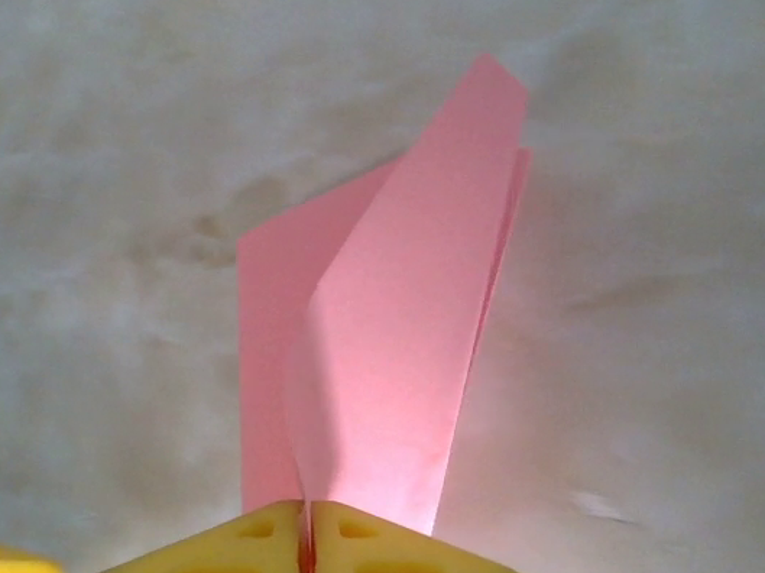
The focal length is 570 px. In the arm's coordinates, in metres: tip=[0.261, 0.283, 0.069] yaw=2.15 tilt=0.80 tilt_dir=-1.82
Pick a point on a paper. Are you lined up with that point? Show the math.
Paper: at (368, 282)
Going straight down, the gripper lands at: (447, 475)
Offset right in the picture ≈ -0.021 m
Offset up in the picture ≈ 0.051 m
Picture right, in the arm's axes = (cos(yaw), sin(yaw)) = (cos(2.15), sin(2.15)) = (-0.547, 0.837)
Picture up, in the arm's axes = (-sin(yaw), cos(yaw)) = (-0.837, -0.547)
Move = offset right × picture right + offset up × picture up = -0.021 × (-0.547, 0.837) + 0.051 × (-0.837, -0.547) = (-0.031, -0.045) m
Target = tip + move = (0.261, 0.283) + (-0.031, -0.045) = (0.230, 0.238) m
Distance to move = √((-0.031)² + (-0.045)²) = 0.055 m
Lined up (within 0.02 m)? 0.055 ≥ 0.02, so no
